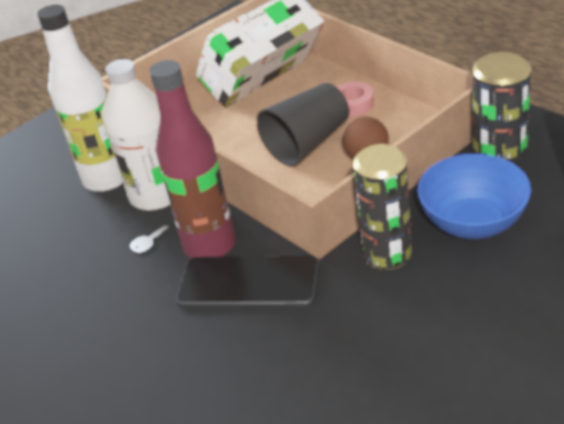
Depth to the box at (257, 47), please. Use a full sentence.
The camera's distance to the box at (257, 47) comes out to 1162 mm.
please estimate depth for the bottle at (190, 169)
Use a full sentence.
The scene depth at the bottle at (190, 169) is 924 mm.
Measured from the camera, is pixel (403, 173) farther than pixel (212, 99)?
no
